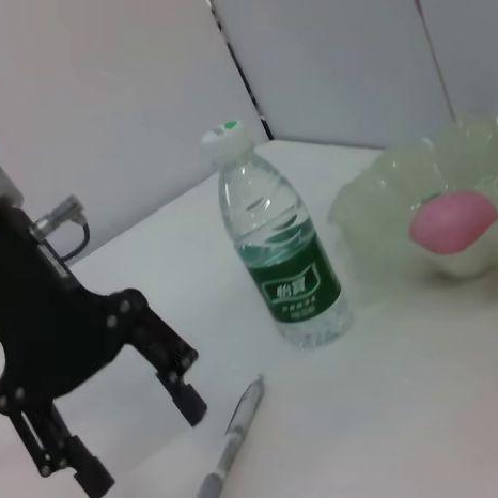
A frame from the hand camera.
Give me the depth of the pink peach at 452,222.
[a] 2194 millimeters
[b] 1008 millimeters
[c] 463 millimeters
[c]
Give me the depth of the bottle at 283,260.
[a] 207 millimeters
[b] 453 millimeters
[b]
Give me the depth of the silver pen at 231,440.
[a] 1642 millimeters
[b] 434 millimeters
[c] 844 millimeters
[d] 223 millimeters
[b]
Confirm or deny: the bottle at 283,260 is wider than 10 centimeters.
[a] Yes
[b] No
[b]
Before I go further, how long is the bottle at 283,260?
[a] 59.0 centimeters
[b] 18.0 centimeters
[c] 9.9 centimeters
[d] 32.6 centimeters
[b]
